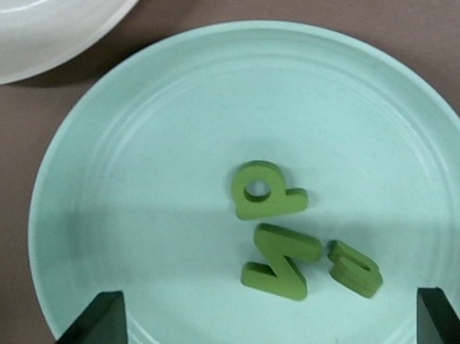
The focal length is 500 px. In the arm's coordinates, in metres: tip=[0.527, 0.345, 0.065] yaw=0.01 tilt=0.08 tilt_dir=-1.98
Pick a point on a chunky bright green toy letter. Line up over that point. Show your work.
Chunky bright green toy letter: at (280, 279)
Spot straight below the gripper: (283, 220)
Error right in the picture ~ -0.001 m
Error up in the picture ~ -0.026 m
Picture right, in the arm's axes = (cos(yaw), sin(yaw)) = (cos(0.01), sin(0.01)) = (1.000, 0.010)
Picture up, in the arm's axes = (-sin(yaw), cos(yaw)) = (-0.010, 1.000)
Move = error right * picture right + error up * picture up = -0.001 * (1.000, 0.010) + (-0.026) * (-0.010, 1.000) = (-0.001, -0.026) m
Goal = tip + move = (0.527, 0.345) + (-0.001, -0.026) = (0.526, 0.319) m
Length of the move = sqrt((-0.001)**2 + (-0.026)**2) = 0.026 m
Lined up to begin with (within 0.02 m)? 0.026 >= 0.02, so no
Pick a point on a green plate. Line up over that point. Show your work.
Green plate: at (133, 217)
Spot straight below the gripper: (283, 220)
Error right in the picture ~ -0.069 m
Error up in the picture ~ 0.003 m
Picture right, in the arm's axes = (cos(yaw), sin(yaw)) = (cos(0.01), sin(0.01)) = (1.000, 0.010)
Picture up, in the arm's axes = (-sin(yaw), cos(yaw)) = (-0.010, 1.000)
Move = error right * picture right + error up * picture up = -0.069 * (1.000, 0.010) + 0.003 * (-0.010, 1.000) = (-0.069, 0.002) m
Goal = tip + move = (0.527, 0.345) + (-0.069, 0.002) = (0.458, 0.347) m
Length of the move = sqrt((-0.069)**2 + 0.002**2) = 0.069 m
Lined up to begin with (within 0.02 m)? 0.069 >= 0.02, so no
